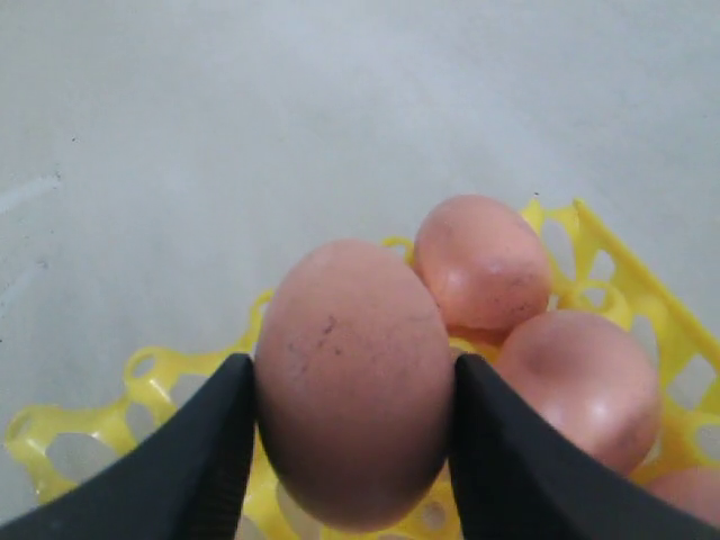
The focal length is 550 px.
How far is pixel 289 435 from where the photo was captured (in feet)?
0.325

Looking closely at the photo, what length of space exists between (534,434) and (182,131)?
1.089 feet

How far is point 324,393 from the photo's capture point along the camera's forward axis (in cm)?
9.6

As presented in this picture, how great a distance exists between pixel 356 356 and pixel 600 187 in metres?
0.208

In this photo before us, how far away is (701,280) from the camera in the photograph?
8.78 inches

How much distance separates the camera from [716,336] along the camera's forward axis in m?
0.208

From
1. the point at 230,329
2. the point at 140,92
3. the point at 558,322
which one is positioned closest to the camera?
the point at 558,322

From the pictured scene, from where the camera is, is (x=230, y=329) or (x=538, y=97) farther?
(x=538, y=97)

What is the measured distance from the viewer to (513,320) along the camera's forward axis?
0.550ft

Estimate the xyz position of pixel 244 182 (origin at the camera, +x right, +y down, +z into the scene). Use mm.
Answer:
(-66, -37, 321)

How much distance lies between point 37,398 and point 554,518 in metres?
0.255

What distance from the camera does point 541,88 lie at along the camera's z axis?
1.041 feet

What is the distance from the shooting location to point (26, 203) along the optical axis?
35.3 cm

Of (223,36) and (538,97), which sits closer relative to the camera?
(538,97)

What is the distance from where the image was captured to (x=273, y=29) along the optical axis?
427 mm

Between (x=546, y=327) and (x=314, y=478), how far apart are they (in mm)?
74

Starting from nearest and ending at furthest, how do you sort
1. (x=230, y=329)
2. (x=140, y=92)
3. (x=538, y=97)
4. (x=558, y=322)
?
(x=558, y=322) < (x=230, y=329) < (x=538, y=97) < (x=140, y=92)

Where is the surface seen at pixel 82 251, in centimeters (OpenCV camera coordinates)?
(-15.4, 0.3, 31.3)

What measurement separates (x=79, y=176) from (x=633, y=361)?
0.340 m

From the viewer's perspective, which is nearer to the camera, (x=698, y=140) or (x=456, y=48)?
(x=698, y=140)

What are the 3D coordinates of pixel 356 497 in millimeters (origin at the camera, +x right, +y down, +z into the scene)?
(0, 44, 99)

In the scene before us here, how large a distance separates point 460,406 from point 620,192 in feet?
0.621

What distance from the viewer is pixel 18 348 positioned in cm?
27.7

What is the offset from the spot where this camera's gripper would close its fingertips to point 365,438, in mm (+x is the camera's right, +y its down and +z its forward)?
(2, 1, -25)

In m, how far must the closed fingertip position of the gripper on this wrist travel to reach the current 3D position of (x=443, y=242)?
0.067

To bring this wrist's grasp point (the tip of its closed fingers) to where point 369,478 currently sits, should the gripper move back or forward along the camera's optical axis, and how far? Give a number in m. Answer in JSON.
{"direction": "back", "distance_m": 0.023}

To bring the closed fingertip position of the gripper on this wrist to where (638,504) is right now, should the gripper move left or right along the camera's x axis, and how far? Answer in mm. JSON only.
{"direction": "right", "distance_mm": 35}
